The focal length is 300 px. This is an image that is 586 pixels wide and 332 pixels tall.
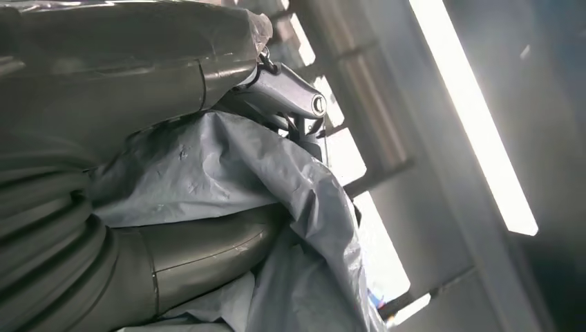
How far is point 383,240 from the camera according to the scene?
2802mm
